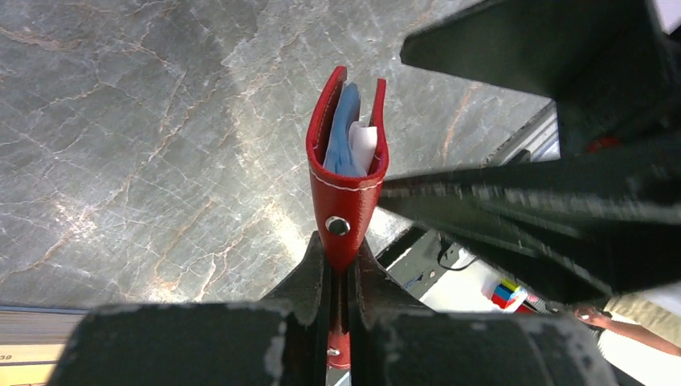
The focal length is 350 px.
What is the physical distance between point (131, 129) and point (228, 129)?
0.05 m

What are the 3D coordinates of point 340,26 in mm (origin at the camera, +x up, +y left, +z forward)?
(115, 4, 236)

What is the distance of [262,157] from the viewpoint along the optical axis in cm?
24.0

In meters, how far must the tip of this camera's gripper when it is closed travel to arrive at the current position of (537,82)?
0.12

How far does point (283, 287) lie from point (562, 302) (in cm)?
9.7

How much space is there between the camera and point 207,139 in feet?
0.69

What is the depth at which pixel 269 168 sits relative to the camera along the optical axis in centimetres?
24.7

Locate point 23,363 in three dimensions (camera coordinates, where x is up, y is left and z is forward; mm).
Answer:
(-81, 154, 166)

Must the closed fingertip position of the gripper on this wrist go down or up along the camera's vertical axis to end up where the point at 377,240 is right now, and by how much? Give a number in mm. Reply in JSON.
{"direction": "down", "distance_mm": 31}

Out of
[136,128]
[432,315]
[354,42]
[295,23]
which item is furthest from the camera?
[354,42]

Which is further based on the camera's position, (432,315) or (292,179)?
(292,179)

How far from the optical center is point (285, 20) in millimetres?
210

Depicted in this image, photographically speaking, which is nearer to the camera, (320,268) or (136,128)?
(320,268)

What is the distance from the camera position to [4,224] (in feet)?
0.54

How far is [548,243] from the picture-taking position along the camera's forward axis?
0.350 ft

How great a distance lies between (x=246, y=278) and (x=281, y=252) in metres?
0.03

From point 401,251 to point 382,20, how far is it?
257 millimetres

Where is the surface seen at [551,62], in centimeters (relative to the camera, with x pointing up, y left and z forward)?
(5.9, -9.1, 15.3)

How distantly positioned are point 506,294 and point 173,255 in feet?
2.17

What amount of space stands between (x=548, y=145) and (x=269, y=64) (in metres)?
0.51

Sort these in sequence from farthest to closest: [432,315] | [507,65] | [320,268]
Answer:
1. [507,65]
2. [320,268]
3. [432,315]

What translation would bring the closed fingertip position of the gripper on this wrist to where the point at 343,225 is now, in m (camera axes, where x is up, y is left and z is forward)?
(0.010, -0.001, -0.054)

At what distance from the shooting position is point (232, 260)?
0.26m

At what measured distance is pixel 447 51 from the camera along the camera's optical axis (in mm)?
159

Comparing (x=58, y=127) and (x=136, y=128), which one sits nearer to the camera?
(x=58, y=127)

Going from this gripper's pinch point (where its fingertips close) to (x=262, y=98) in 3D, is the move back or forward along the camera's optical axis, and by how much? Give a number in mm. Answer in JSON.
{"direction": "forward", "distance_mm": 73}

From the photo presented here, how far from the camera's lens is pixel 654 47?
0.12 m
